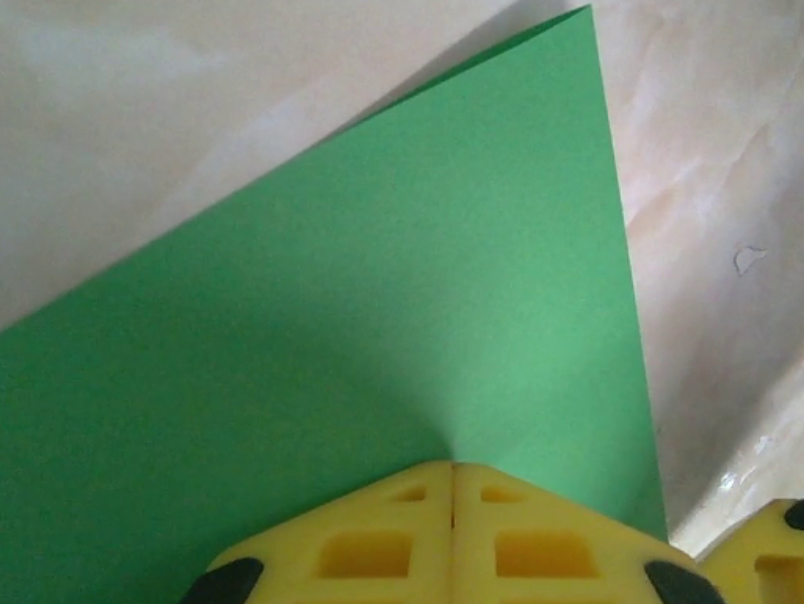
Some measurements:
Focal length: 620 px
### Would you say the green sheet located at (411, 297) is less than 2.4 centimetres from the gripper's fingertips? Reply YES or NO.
NO

